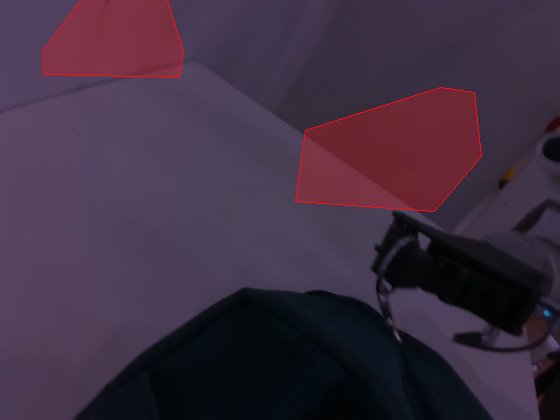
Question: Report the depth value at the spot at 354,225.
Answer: 65.1 cm.

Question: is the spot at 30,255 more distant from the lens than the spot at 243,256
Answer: No.

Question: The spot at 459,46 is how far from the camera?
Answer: 133.9 cm.

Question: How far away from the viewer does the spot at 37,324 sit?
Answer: 33.6 cm.

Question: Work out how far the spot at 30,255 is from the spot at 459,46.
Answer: 123.6 cm.

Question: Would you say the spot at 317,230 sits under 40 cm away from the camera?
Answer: No.

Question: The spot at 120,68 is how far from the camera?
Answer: 60.0 cm.

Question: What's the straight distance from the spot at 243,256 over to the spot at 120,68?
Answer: 27.0 cm.

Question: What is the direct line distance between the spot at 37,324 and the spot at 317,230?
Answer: 33.3 cm.

